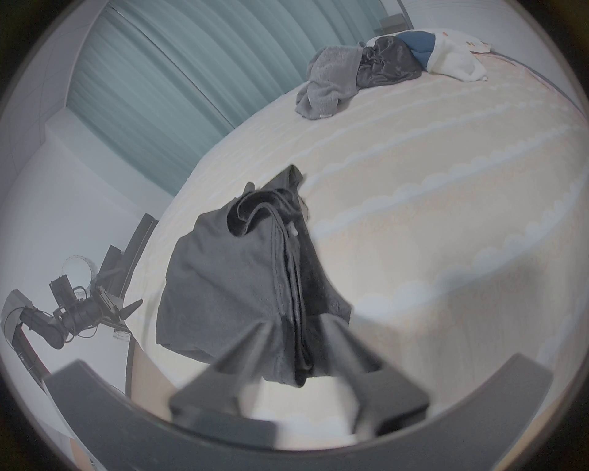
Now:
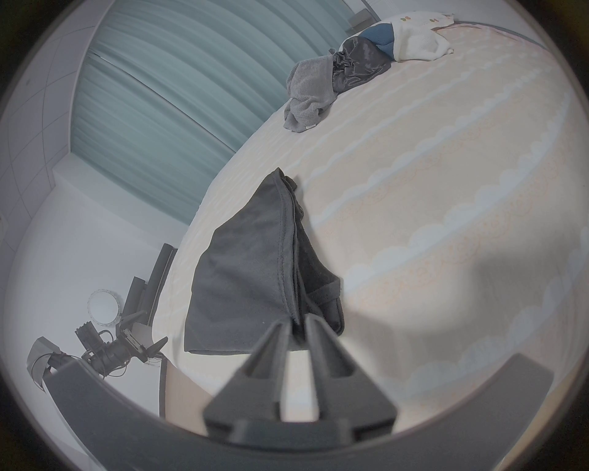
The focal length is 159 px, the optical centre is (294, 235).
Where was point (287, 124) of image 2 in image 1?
[299, 108]
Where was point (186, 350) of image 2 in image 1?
[157, 341]
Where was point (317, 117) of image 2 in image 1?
[335, 108]
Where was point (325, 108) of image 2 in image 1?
[344, 100]
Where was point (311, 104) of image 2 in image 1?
[332, 92]
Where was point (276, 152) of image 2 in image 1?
[282, 136]
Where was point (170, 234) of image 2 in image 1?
[154, 205]
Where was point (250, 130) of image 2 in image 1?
[253, 108]
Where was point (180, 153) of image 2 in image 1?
[176, 120]
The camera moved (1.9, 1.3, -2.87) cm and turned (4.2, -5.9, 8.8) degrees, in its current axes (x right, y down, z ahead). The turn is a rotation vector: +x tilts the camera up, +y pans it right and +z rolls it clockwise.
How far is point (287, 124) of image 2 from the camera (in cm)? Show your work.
Match in image 1: (299, 108)
Lens distortion: too large to triangulate
Depth ~ 34.9 cm
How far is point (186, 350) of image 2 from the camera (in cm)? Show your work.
Match in image 1: (157, 341)
Lens distortion: too large to triangulate
Depth ~ 20.5 cm
